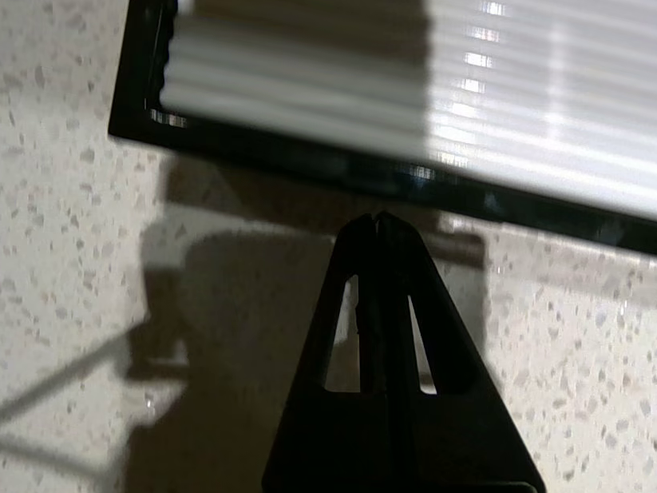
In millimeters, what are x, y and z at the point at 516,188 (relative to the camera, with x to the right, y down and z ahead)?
(38, -12, 105)

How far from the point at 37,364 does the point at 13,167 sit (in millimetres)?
69

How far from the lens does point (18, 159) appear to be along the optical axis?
17.6cm

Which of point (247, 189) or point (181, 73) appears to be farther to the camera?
point (247, 189)

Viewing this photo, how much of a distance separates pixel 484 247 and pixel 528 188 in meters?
0.072

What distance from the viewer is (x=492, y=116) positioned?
0.342ft

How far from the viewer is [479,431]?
0.076 metres

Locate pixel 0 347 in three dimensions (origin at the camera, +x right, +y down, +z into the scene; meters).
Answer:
(-0.117, 0.036, 0.184)

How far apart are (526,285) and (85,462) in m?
0.170

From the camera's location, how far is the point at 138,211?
17.7cm

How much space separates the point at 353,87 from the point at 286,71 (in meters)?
0.014

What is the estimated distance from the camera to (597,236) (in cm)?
10.6

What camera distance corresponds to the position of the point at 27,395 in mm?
186

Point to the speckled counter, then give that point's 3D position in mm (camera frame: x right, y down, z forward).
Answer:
[23,284], at (-106, 13, 181)

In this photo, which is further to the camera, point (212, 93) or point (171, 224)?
point (171, 224)

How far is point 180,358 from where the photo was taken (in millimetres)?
182

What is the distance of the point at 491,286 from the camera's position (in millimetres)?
177

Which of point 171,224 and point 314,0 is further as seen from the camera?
point 171,224
